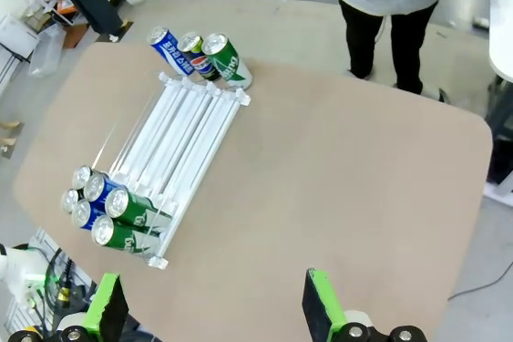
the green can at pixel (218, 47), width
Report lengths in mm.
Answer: About 48 millimeters across.
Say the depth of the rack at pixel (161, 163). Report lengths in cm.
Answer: Depth: 69.6 centimeters.
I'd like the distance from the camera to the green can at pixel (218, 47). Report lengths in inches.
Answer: 22.3 inches, roughly.
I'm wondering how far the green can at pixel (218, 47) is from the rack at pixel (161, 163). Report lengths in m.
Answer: They're about 0.270 meters apart.
